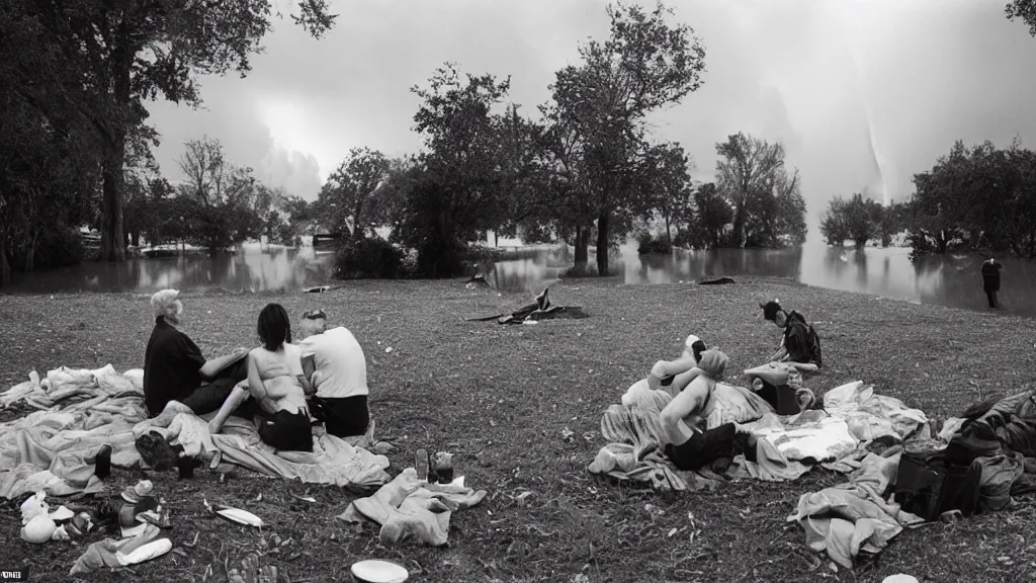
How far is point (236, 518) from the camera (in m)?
5.309
